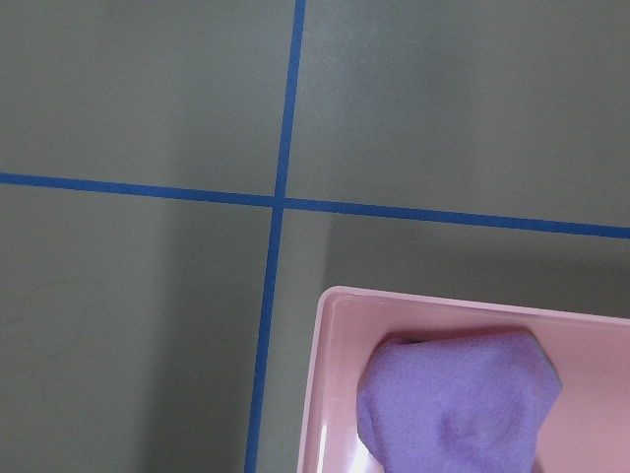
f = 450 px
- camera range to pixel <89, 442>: 411 mm
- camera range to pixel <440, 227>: 417 mm
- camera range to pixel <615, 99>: 422 mm
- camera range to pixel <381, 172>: 424 mm
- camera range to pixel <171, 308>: 420 mm
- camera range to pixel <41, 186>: 437 mm
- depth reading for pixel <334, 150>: 428 mm
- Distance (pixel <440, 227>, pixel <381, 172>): 74 mm
